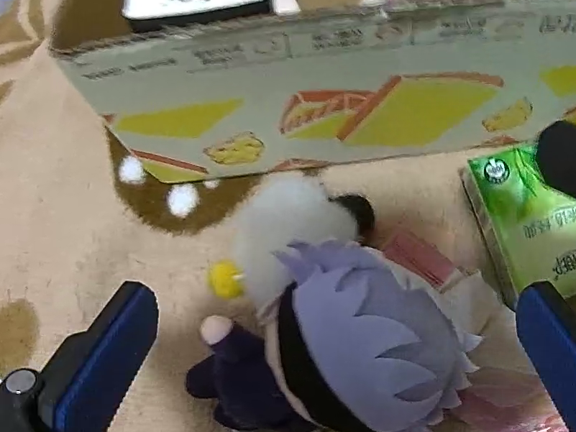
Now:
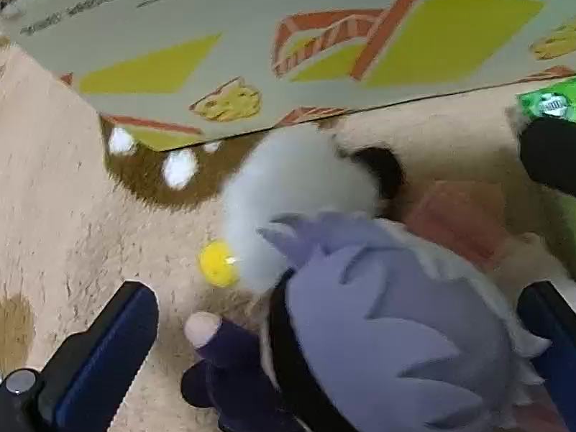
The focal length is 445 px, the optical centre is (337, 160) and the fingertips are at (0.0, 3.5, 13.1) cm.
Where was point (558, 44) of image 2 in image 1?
[504, 121]
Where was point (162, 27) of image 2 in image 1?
[201, 89]
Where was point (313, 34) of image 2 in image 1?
[316, 105]
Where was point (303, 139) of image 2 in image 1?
[302, 184]
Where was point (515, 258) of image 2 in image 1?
[460, 284]
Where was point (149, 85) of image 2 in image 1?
[177, 130]
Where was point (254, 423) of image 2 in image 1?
[252, 407]
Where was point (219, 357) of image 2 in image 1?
[229, 352]
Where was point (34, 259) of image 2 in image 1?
[42, 268]
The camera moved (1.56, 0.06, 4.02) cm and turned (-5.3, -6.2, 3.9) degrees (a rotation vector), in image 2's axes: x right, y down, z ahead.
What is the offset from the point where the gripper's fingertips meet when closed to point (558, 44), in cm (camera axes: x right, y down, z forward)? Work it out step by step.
In image 1: (504, 121)
Lens distortion: too large to triangulate
Depth ≈ 14.8 cm
Right of the camera ≈ 8.3 cm
Down from the camera ≈ -4.3 cm
Offset = (right, down, depth) - fingertips = (8.3, -4.3, 14.8) - (0.0, 3.5, 13.1) = (8.3, -7.8, 1.7) cm
Between the fingers? no
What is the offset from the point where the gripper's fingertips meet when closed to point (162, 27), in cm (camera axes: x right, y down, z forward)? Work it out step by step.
In image 1: (201, 89)
Lens distortion: too large to triangulate
Depth ≈ 11.5 cm
Right of the camera ≈ -5.0 cm
Down from the camera ≈ -3.8 cm
Offset = (right, down, depth) - fingertips = (-5.0, -3.8, 11.5) - (0.0, 3.5, 13.1) = (-5.0, -7.3, -1.6) cm
Between the fingers? no
